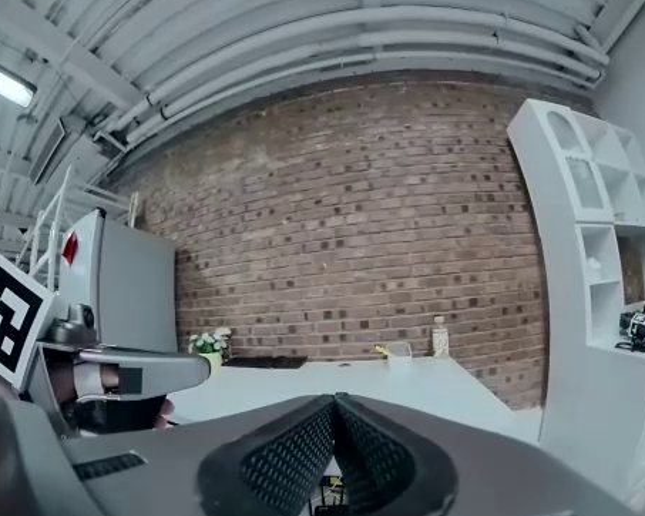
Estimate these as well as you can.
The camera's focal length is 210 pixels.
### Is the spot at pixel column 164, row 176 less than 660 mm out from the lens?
no

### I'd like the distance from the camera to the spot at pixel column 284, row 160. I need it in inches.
48.2 in

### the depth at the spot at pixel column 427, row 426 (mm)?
61 mm

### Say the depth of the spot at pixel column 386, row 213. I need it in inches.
40.5 in

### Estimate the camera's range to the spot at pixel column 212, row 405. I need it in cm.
52.9 cm

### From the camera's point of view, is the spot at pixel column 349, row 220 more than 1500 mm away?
no

